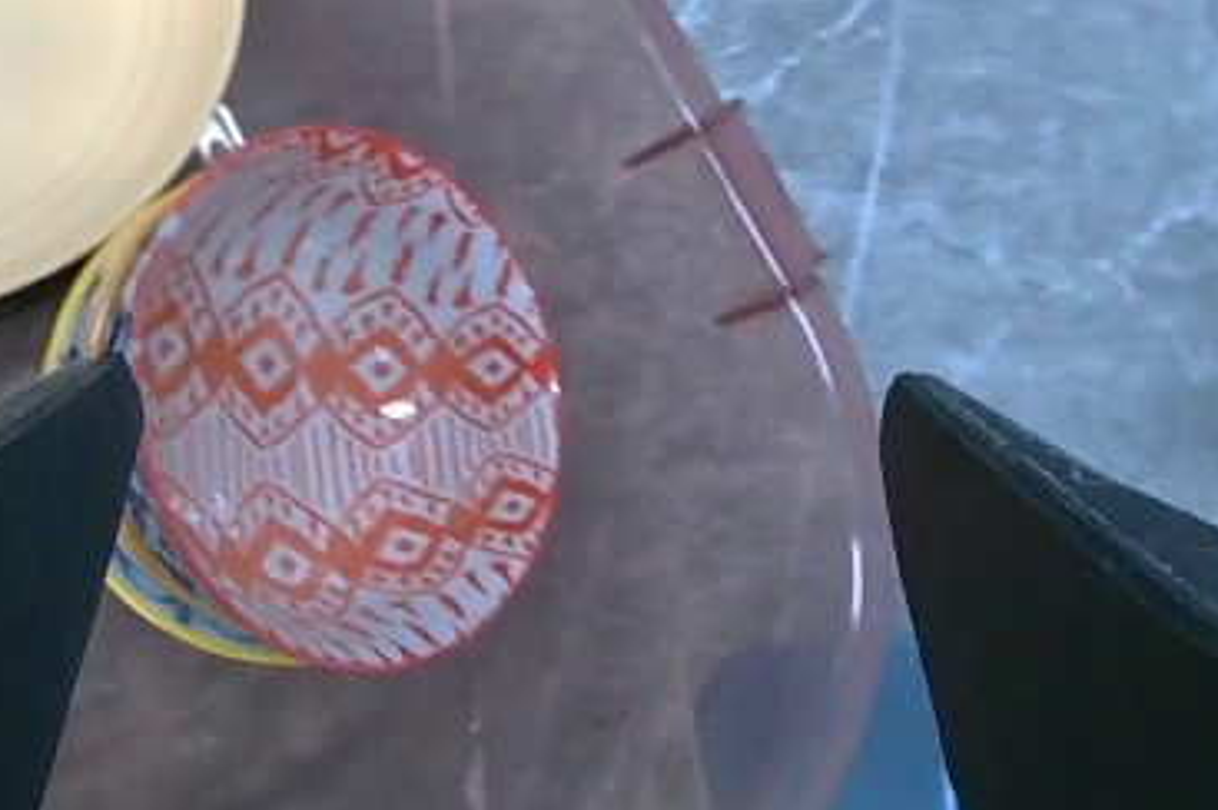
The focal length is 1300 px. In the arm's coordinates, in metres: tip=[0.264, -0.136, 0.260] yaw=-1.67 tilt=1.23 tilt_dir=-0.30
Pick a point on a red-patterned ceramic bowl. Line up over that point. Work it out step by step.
Red-patterned ceramic bowl: pixel (343, 350)
Where the gripper would land: (162, 503)
Offset right in the picture: about 0.045 m
Offset up in the picture: about 0.043 m
Picture right, in the arm's axes = (cos(yaw), sin(yaw)) = (cos(-1.67), sin(-1.67)) = (-0.099, -0.995)
Picture up, in the arm's axes = (-sin(yaw), cos(yaw)) = (0.995, -0.099)
Move = offset right * picture right + offset up * picture up = 0.045 * (-0.099, -0.995) + 0.043 * (0.995, -0.099) = (0.038, -0.049) m
Target = tip + move = (0.264, -0.136) + (0.038, -0.049) = (0.302, -0.185) m
Length of the move = sqrt(0.038^2 + (-0.049)^2) = 0.062 m
Already lined up (within 0.02 m)? 0.062 >= 0.02, so no
